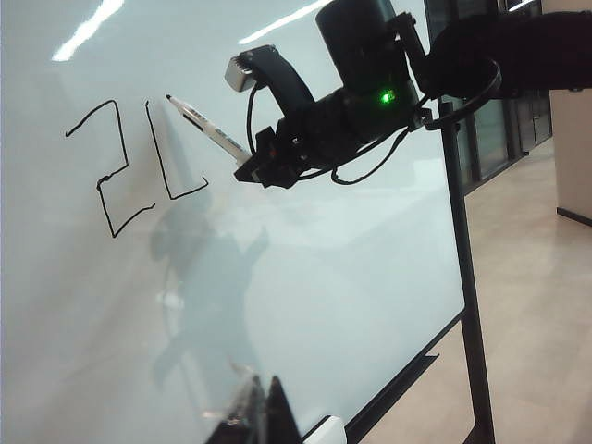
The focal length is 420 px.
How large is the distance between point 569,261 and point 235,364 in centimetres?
251.0

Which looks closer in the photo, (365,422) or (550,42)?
(550,42)

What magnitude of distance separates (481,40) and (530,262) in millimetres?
2608

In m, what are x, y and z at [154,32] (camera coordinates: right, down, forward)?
(-0.165, -0.210, 0.465)

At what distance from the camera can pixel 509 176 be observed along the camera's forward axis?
4527 millimetres

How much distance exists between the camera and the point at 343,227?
2.270ft

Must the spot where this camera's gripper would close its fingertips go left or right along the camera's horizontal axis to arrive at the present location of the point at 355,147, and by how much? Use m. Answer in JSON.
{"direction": "right", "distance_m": 0.055}

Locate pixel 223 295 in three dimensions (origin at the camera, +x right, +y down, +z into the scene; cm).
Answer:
(-10.3, 9.3, 53.9)

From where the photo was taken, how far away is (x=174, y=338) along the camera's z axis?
49.5cm

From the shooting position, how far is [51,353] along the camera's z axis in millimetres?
408

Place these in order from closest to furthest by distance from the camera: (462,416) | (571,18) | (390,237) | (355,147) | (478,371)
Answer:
(571,18) < (355,147) < (390,237) < (478,371) < (462,416)

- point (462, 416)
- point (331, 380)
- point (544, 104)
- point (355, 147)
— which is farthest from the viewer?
point (544, 104)

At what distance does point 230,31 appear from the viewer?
0.532m

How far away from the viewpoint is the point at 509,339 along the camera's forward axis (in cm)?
191.5

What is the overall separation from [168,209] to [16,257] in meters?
0.154

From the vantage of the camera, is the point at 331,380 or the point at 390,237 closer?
the point at 331,380

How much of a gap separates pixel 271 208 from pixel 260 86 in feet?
0.726

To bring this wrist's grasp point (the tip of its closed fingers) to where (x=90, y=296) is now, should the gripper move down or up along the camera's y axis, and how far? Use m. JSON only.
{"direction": "down", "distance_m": 0.037}

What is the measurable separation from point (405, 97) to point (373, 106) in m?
0.026

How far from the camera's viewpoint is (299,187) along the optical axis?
2.037 ft

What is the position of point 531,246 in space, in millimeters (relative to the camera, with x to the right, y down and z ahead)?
(1493, 154, 2772)

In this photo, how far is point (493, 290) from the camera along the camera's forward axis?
235.6 cm

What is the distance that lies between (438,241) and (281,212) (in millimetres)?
446

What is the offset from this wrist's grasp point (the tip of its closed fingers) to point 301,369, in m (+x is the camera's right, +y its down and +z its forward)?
(0.005, 0.184, 0.542)

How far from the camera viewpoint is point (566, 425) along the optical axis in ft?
4.589

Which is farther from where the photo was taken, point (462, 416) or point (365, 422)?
point (462, 416)

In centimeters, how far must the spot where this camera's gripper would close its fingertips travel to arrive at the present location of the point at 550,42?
31.0
